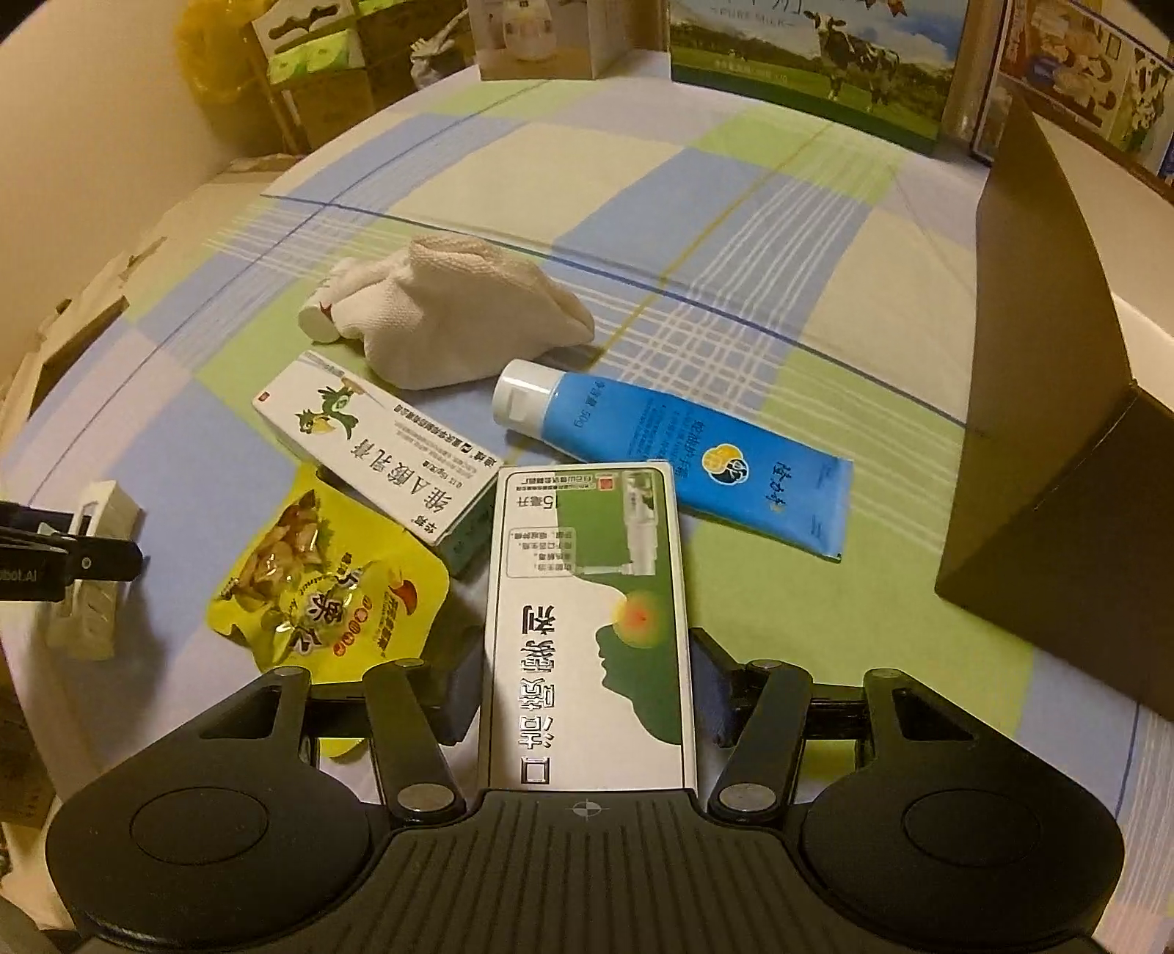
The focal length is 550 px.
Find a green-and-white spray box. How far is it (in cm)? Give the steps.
Location: (588, 624)
Opposite edges: (485, 630), (686, 625)
Size in the image = √((686 - 485)² + (630 - 625)²) = 201 px
True size ≈ 4.9 cm
Depth = focal length × true size / size in the image = 550 × 4.9 / 201 = 13.4 cm
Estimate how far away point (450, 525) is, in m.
0.171
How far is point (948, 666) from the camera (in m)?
0.158
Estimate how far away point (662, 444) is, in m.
0.200
